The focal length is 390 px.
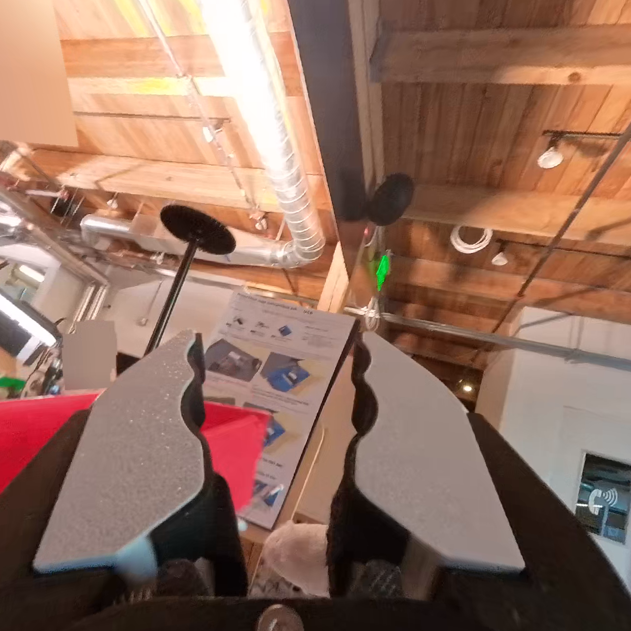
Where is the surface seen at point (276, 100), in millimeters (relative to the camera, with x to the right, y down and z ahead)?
(-238, -1132, 2279)

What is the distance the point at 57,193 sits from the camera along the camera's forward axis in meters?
4.563

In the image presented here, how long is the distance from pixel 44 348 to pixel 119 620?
109.6 cm

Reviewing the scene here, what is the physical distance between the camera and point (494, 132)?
3.001 meters

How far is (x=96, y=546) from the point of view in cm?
5.6

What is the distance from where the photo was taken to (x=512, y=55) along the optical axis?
2.333 metres

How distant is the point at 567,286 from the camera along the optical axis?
14.100ft

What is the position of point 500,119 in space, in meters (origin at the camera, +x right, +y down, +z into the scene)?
(1.176, -1.244, 2.898)

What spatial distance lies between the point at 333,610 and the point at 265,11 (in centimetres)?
315.6

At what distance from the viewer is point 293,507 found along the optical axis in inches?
23.16

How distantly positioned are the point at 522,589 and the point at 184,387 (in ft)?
0.253

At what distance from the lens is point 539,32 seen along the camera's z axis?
7.706 ft

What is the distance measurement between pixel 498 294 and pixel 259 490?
14.090 feet

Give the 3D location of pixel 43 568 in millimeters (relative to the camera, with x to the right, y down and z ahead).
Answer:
(-42, 39, 52)

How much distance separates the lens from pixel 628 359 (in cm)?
448.6

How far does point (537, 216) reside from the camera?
3.281 meters

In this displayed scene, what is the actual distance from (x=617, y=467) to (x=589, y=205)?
272.6cm
